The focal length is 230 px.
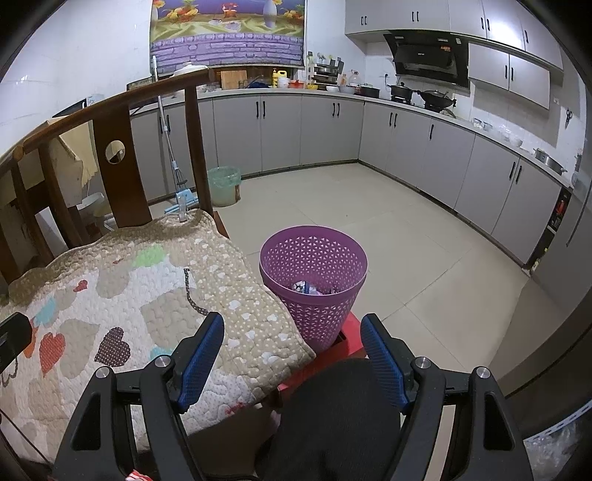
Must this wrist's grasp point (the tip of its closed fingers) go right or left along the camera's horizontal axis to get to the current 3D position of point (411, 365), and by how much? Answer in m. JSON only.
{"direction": "right", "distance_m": 0.045}

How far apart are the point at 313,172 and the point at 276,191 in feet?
1.802

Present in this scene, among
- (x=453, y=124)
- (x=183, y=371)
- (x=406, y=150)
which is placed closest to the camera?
(x=183, y=371)

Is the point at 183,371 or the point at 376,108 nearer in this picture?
the point at 183,371

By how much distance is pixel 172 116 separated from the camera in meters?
1.198

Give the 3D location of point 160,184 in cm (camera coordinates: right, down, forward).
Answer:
(-99.4, -53.7, 144.8)

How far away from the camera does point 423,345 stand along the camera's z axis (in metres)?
0.716

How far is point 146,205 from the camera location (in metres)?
0.435

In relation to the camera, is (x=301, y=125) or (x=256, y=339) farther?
(x=301, y=125)

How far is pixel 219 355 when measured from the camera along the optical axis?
256 millimetres

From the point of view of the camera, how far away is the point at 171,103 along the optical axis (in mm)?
1131

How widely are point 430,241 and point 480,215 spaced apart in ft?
2.111

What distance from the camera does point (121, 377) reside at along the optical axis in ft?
0.197

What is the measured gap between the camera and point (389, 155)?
6.305 ft

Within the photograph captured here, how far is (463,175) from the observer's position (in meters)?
1.314

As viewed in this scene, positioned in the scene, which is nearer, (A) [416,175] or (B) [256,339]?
(B) [256,339]

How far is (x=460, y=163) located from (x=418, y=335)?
4.659 feet

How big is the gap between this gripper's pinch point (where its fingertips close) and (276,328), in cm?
16.9

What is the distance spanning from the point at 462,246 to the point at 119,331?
5.579ft

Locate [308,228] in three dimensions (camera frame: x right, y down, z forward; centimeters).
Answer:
(3.7, -6.1, 51.8)

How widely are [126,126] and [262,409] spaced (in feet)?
2.611

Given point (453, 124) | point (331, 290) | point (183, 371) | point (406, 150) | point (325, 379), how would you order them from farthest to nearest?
point (406, 150), point (453, 124), point (331, 290), point (325, 379), point (183, 371)

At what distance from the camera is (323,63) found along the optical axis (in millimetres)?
1862

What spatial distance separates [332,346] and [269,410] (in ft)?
0.880

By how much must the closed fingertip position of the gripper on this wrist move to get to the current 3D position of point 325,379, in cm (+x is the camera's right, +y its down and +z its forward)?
(4.2, 12.2, 12.8)

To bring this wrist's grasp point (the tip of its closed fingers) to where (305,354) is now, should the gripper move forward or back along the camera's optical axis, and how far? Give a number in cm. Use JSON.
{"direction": "forward", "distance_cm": 14.6}

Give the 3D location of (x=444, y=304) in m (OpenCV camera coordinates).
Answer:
(0.706, 0.226, 0.862)
